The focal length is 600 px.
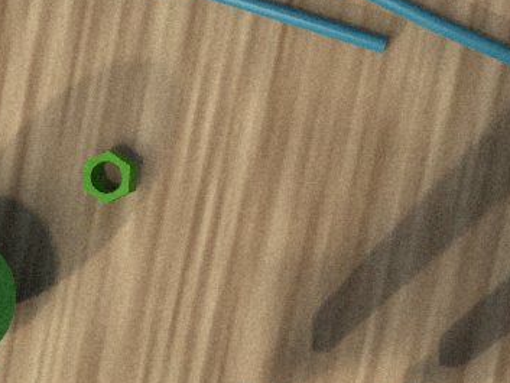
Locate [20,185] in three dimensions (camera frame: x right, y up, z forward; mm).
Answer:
(-68, 2, 181)

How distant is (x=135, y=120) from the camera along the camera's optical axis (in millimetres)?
175

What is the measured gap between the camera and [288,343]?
0.175 metres

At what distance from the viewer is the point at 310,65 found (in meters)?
0.168

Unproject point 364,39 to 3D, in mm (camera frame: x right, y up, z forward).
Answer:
(30, 41, 161)

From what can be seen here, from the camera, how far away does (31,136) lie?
18.0 centimetres

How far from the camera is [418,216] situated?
0.167 metres

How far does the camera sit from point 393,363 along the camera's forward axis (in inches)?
6.75

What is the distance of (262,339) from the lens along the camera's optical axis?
17.6cm

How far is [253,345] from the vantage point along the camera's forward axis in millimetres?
176

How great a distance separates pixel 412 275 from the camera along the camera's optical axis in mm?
169

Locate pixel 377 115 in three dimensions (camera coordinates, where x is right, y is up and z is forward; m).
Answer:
(0.035, 0.022, 0.167)
